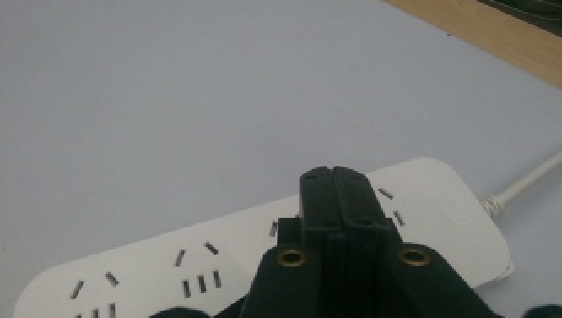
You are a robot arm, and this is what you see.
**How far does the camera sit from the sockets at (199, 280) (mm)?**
I'd estimate 149 mm.

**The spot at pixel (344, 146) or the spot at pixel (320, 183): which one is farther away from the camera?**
the spot at pixel (344, 146)

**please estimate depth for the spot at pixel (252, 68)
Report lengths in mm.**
About 279 mm from the camera.

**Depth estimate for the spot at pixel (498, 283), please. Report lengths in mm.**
The spot at pixel (498, 283) sits about 175 mm away.

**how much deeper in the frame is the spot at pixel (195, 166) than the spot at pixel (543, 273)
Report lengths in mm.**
47 mm more distance.

